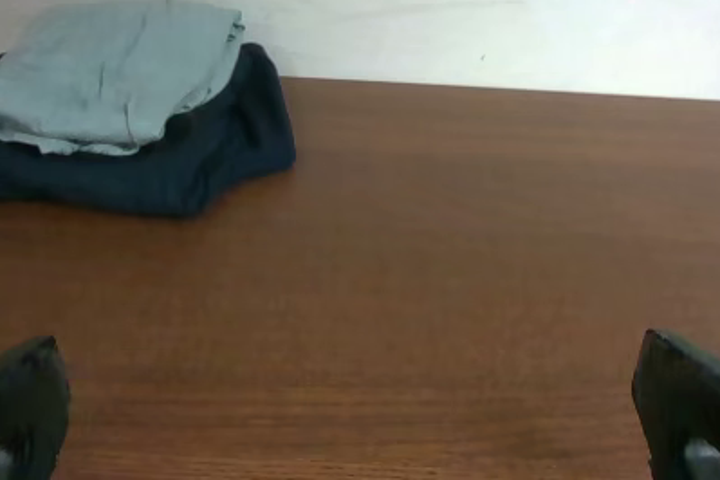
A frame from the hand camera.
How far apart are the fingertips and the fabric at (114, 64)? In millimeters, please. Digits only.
392

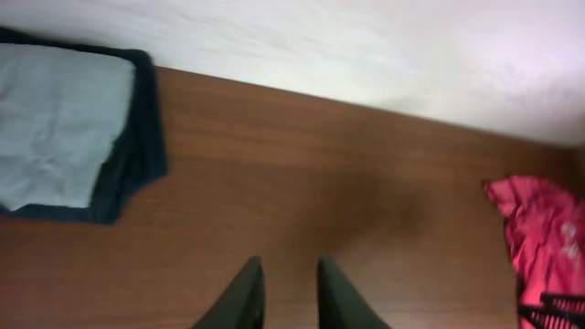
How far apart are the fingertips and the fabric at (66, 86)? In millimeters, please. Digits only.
410

